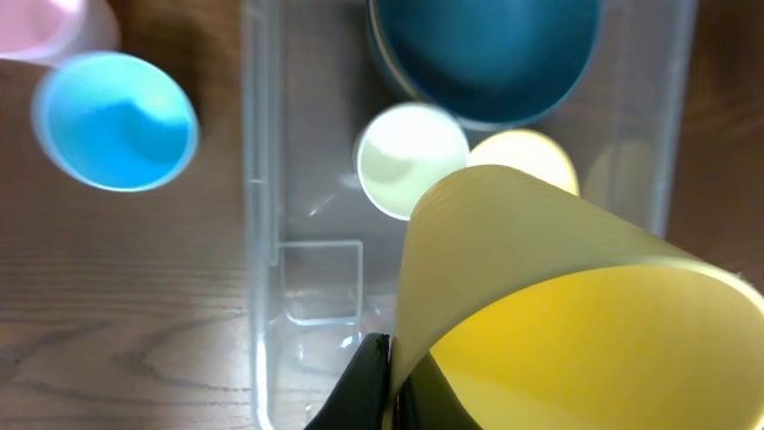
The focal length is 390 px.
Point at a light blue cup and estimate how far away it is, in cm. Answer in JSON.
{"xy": [115, 123], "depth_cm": 27.4}
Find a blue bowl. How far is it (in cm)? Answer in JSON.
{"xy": [484, 57], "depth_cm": 32.4}
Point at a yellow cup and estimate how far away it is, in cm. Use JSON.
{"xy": [587, 332], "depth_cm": 13.1}
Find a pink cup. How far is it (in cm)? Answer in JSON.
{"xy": [51, 29], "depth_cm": 20.7}
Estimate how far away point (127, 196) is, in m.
0.298
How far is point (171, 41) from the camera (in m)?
0.289
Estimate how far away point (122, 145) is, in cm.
27.6
